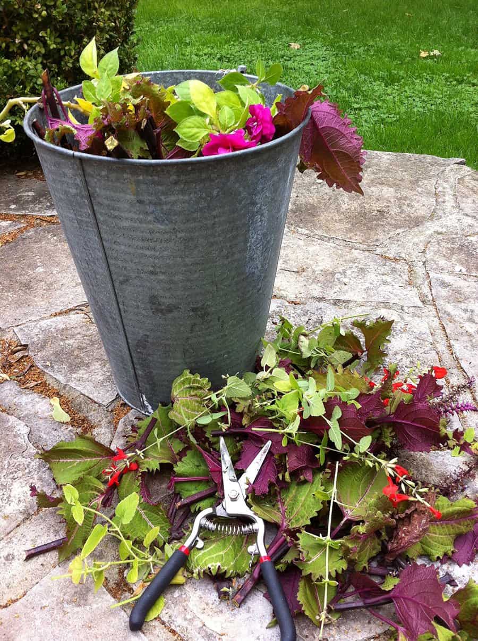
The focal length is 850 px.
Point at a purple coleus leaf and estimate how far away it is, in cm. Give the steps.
Pixel: (333, 147)
Edge pixels: (315, 102), (350, 191)
Size in the image = √((350 - 315)² + (191 - 102)²) = 96 px
Actual size ≈ 11.5 cm
Distance from the camera = focal length · actual size / size in the image = 850 · 11.5 / 96 = 101.8 cm
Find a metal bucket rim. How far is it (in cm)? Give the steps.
Pixel: (159, 161)
Edge pixels: (28, 136), (305, 125)
Size in the image = √((305 - 28)² + (136 - 125)²) = 277 px
Actual size ≈ 29.4 cm
Distance from the camera = focal length · actual size / size in the image = 850 · 29.4 / 277 = 90.2 cm
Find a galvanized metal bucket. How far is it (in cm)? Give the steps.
Pixel: (175, 250)
Edge pixels: (164, 73), (167, 399)
Size in the image = √((167 - 164)² + (399 - 73)²) = 326 px
Actual size ≈ 37.7 cm
Distance from the camera = focal length · actual size / size in the image = 850 · 37.7 / 326 = 98.3 cm
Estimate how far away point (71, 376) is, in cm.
121.8
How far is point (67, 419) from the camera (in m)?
1.12
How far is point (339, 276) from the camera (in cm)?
144.0
